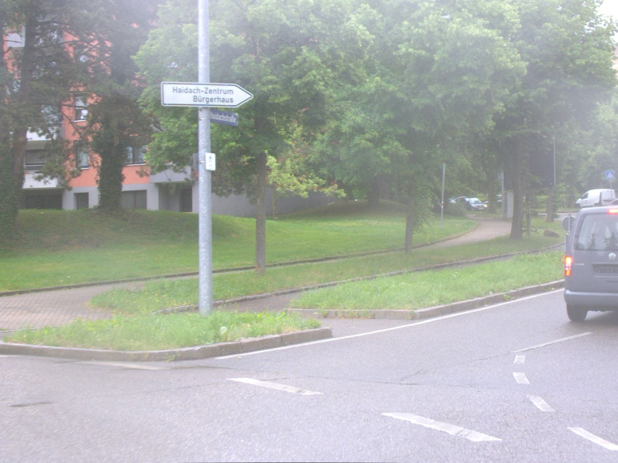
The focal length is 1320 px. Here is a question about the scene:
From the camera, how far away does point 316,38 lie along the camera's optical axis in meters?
31.9

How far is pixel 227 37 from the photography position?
96.7 feet

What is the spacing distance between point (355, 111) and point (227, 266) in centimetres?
735

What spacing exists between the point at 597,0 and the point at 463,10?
10729mm

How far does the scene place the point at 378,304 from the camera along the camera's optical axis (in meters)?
22.6

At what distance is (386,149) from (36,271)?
10462mm

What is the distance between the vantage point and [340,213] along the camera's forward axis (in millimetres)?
72523

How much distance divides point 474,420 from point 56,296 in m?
20.4

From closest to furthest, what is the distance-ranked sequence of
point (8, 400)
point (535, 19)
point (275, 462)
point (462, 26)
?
point (275, 462)
point (8, 400)
point (462, 26)
point (535, 19)

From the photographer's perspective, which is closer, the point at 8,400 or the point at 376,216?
the point at 8,400

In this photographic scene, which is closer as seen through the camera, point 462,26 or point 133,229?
point 462,26

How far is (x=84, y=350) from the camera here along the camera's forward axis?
16400 millimetres

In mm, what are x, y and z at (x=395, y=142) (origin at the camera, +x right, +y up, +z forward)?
(2582, 2636, 39583)

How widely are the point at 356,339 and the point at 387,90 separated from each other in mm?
20011

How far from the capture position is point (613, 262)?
1981cm

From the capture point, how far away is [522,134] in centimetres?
4623

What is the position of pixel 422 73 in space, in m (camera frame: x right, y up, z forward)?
(3.28, 4.54, 38.39)

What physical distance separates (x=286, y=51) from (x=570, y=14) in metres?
19.7

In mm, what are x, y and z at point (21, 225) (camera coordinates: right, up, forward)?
(-9583, 203, 43864)

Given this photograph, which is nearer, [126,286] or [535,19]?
[126,286]

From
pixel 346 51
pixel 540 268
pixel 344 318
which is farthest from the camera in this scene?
pixel 346 51

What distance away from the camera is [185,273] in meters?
36.0

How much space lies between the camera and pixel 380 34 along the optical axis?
32872 mm
